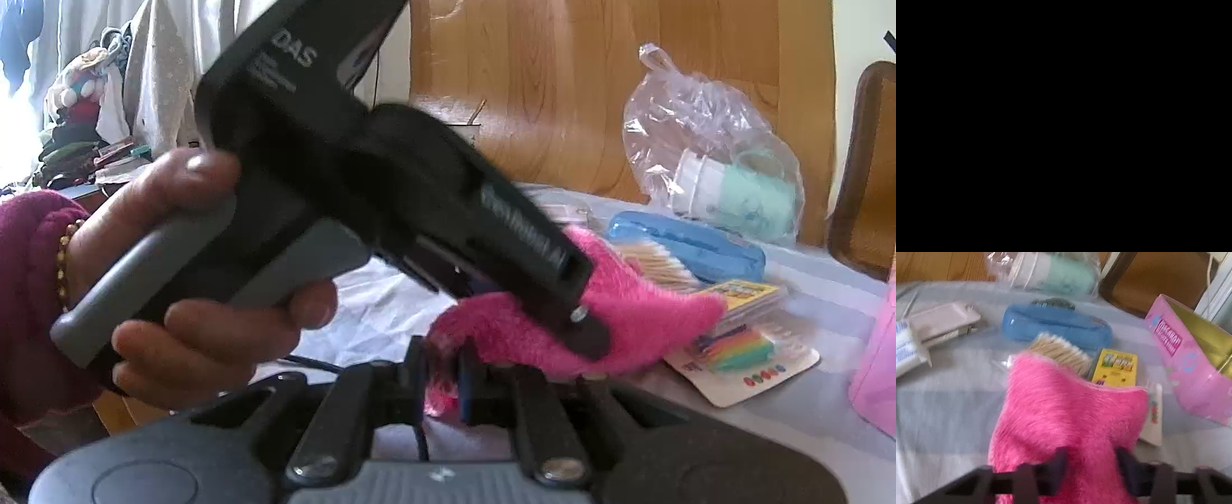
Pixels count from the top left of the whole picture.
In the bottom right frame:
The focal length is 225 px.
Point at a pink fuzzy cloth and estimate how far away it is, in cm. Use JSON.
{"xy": [1071, 411], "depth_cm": 14.2}
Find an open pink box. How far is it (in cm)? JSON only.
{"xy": [1222, 386], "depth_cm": 24.7}
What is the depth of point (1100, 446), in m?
0.135
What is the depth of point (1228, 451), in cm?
26.4
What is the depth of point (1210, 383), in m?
0.249
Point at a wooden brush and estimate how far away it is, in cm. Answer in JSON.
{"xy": [1059, 352], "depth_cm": 21.7}
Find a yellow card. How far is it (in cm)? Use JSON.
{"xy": [1115, 369], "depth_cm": 24.1}
